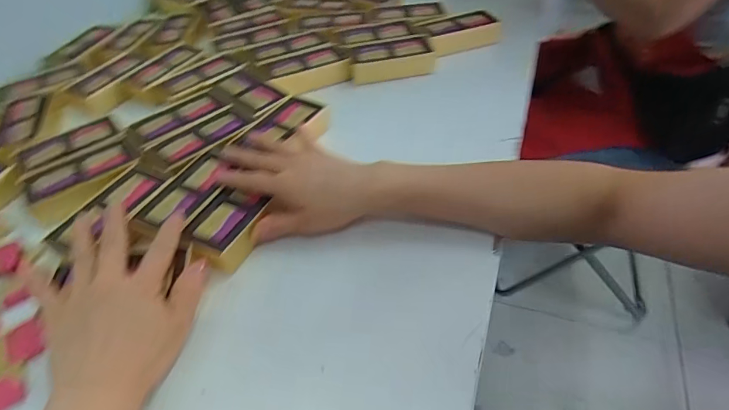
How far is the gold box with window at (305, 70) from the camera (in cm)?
59.8
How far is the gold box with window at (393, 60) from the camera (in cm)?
61.9
